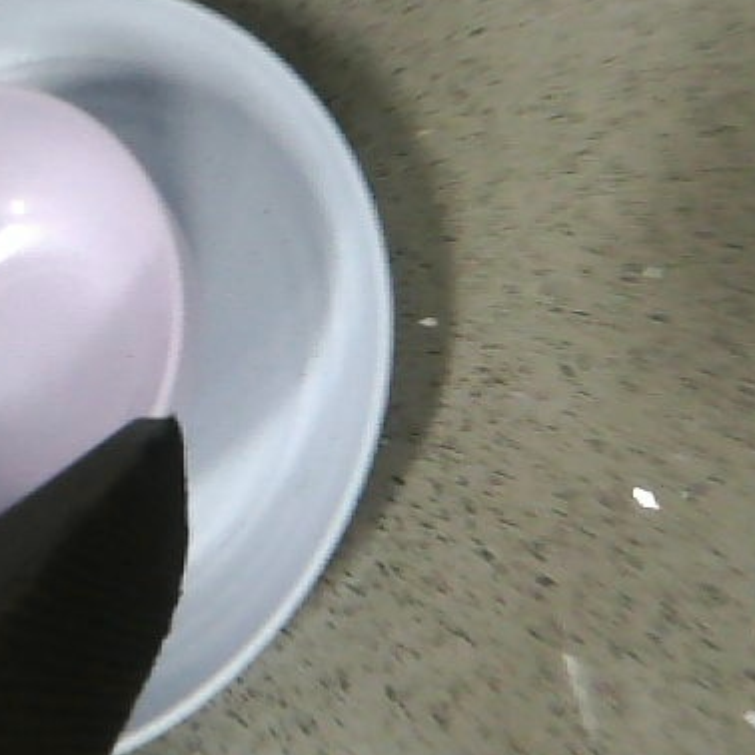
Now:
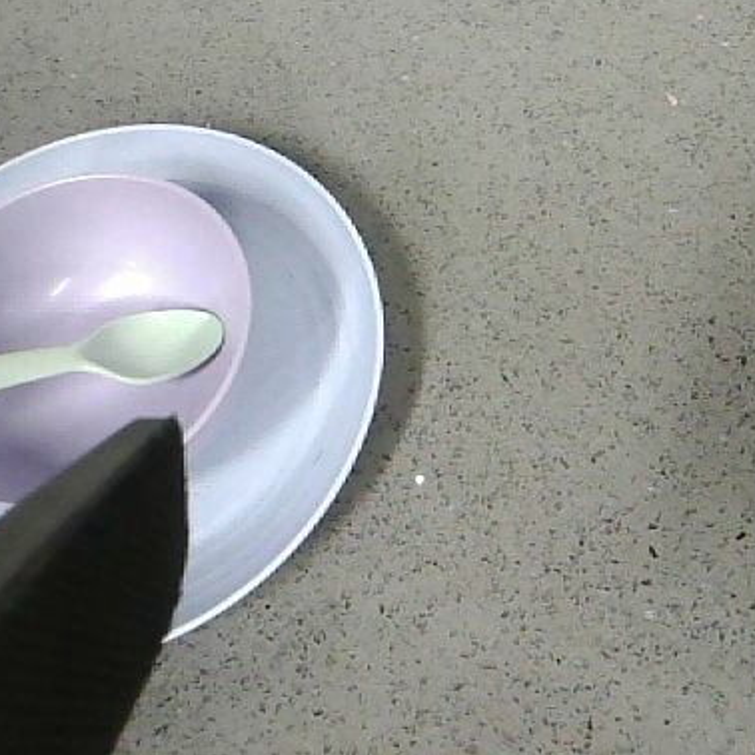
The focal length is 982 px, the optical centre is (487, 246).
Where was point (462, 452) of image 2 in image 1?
[503, 477]
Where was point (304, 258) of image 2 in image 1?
[283, 185]
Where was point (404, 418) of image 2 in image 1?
[423, 423]
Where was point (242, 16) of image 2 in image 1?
out of view
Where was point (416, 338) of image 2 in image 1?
[443, 304]
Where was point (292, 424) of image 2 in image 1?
[269, 433]
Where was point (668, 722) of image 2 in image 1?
out of view
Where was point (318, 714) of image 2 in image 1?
out of view
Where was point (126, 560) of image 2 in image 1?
on the gripper
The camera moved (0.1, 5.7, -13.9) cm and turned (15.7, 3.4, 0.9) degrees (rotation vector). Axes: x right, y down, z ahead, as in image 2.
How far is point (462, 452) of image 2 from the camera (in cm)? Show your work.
In image 1: (503, 477)
Lens distortion: small
Without the rotation = (503, 477) rotated by (-15.7, -3.4, -0.9) degrees = (449, 789)
Parallax in y = 789 - 452 = 337 px
Pixels from centre = 789 - 246 = 543 px
Depth = (focal length * move down - pixels from centre * move ahead) / parallax = (982 * 5.7 - 543 * (-13.9)) / 337 = (5597.4 - (-7547.7)) / 337 = 13145.1 / 337 = 39.0 cm
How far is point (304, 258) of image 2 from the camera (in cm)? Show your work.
In image 1: (283, 185)
Lens distortion: small
Without the rotation = (283, 185) rotated by (-15.7, -3.4, -0.9) degrees = (217, 462)
Parallax in y = 462 - 258 = 204 px
Pixels from centre = 462 - 246 = 216 px
Depth = (focal length * move down - pixels from centre * move ahead) / parallax = (982 * 5.7 - 216 * (-13.9)) / 204 = (5597.4 - (-3002.4)) / 204 = 8599.8 / 204 = 42.2 cm
